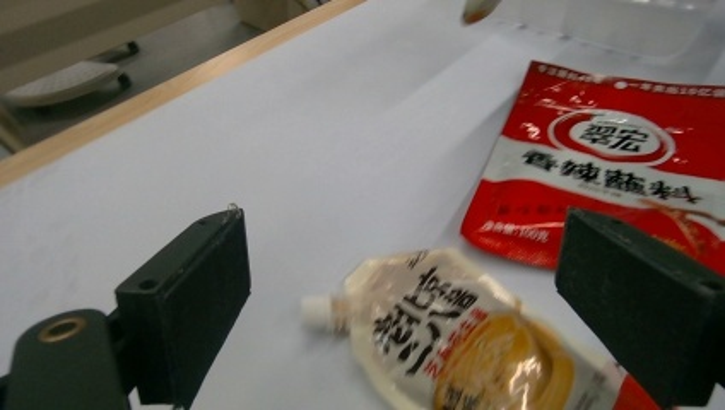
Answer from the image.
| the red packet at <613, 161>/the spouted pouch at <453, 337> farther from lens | The red packet |
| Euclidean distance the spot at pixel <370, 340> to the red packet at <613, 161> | 9 in |
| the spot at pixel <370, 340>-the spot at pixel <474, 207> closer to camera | The spot at pixel <370, 340> |
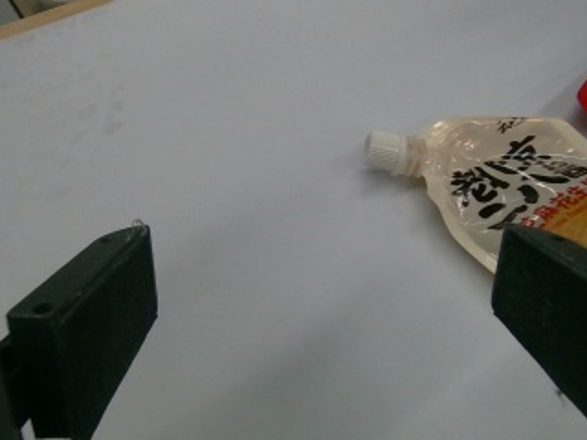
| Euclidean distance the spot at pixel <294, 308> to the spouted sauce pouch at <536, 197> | 4 in |
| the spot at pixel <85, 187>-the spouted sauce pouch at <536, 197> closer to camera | The spouted sauce pouch at <536, 197> |
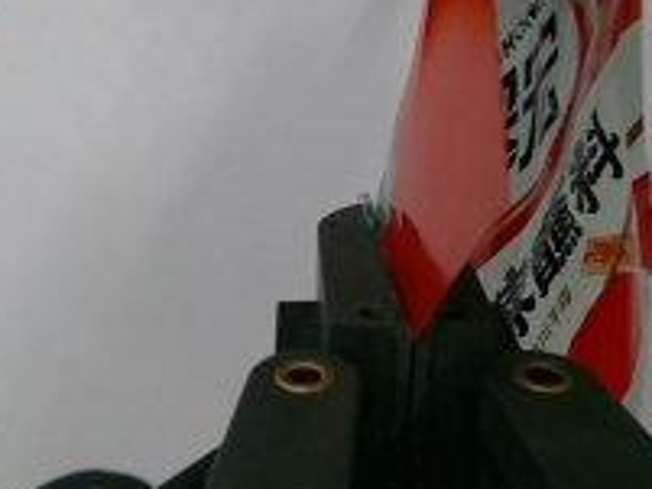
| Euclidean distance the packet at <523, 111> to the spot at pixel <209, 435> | 7 in |
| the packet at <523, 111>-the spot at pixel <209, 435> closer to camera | The packet at <523, 111> |
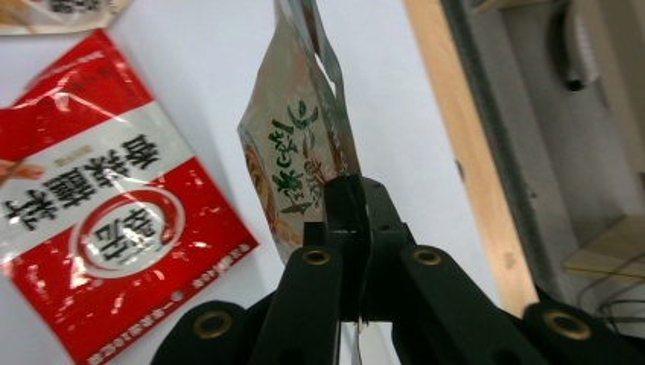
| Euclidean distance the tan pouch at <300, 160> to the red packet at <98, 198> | 9 in |
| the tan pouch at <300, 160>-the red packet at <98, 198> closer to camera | The tan pouch |
